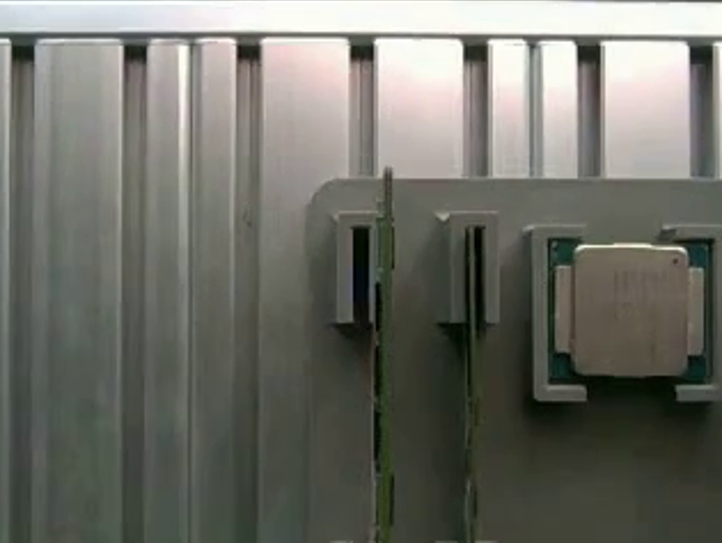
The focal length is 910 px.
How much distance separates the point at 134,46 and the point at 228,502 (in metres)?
0.163

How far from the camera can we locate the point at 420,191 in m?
0.311

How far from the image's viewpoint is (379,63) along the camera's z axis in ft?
1.047

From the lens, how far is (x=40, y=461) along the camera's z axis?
12.08 inches

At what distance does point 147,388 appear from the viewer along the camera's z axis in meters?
0.310

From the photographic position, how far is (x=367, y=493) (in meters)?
0.305

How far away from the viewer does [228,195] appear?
315 millimetres

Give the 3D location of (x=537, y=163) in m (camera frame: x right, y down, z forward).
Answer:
(0.062, -0.038, 0.322)

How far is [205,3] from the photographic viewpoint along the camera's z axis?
31.9 centimetres

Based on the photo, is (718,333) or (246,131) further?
(246,131)

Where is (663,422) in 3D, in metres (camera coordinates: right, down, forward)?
(0.103, 0.052, 0.308)

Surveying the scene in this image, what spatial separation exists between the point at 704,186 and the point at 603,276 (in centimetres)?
5.3

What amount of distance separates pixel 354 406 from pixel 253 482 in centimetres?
4.4

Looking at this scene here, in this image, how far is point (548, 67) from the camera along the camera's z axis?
1.056ft

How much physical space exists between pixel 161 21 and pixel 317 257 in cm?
9.9

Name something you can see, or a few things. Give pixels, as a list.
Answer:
- ram (383, 418)
